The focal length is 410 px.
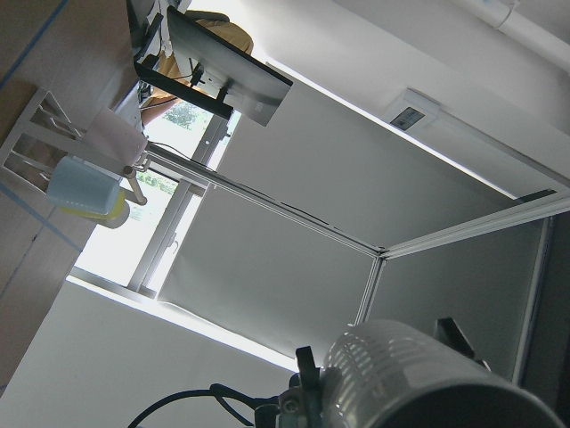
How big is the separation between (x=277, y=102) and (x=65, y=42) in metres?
0.574

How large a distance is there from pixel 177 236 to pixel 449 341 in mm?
2604

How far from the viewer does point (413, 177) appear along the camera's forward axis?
2.978m

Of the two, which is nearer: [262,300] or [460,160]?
[262,300]

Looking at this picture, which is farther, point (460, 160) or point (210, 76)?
point (460, 160)

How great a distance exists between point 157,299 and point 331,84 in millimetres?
1752

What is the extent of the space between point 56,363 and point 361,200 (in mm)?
2064

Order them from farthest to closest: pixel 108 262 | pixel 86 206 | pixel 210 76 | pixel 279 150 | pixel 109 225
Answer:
pixel 279 150 → pixel 108 262 → pixel 210 76 → pixel 109 225 → pixel 86 206

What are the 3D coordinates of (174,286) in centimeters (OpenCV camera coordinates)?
(-66.0, 41.6, 245.5)

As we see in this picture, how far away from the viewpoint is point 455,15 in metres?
2.297

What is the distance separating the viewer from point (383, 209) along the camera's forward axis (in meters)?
2.887

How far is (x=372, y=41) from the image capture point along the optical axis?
2.272m

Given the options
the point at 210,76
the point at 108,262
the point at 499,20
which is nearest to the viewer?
the point at 210,76

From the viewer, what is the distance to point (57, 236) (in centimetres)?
97.8

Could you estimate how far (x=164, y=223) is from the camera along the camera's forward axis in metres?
2.665

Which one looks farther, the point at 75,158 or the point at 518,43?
the point at 518,43

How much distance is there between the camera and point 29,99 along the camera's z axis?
0.605m

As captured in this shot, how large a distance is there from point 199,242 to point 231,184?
121.6 centimetres

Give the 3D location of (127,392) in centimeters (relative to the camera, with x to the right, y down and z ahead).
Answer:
(-85.2, 95.3, 223.6)

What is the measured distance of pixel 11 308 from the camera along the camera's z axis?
89.9cm

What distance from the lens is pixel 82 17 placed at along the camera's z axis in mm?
642

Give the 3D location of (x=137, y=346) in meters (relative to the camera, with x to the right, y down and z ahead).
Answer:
(-0.818, 0.719, 2.291)

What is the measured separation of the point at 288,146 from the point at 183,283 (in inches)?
44.12
